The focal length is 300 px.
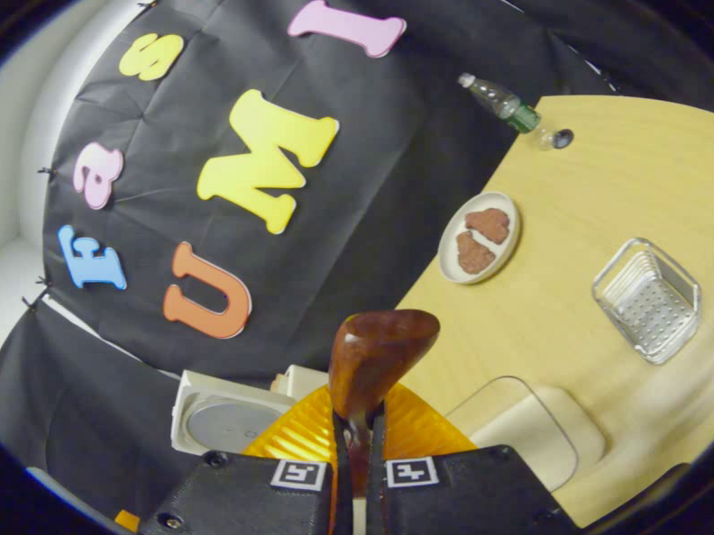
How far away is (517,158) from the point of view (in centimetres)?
49.3

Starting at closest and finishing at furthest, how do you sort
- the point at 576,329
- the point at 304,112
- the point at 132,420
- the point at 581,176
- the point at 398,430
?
the point at 398,430 → the point at 576,329 → the point at 581,176 → the point at 304,112 → the point at 132,420

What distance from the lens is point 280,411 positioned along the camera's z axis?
0.389 m

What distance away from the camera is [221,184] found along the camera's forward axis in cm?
68.4

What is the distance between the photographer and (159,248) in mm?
727

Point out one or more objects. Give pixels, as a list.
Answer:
- chopstick holder (647, 299)
- table (641, 179)

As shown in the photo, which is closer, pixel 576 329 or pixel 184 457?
pixel 576 329

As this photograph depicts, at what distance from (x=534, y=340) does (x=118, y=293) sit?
1095 mm

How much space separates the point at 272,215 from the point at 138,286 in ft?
1.746

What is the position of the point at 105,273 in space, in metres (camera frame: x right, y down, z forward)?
(-0.839, 0.025, 0.701)

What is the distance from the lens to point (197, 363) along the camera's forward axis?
827mm

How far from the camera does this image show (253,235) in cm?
73.9

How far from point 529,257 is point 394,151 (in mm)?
422

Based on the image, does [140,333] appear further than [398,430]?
Yes

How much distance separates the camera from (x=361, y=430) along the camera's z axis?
100 mm

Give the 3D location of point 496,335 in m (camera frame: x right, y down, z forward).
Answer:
(0.204, 0.113, 0.382)

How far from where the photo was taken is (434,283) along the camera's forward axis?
610 mm

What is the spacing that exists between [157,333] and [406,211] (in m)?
0.877
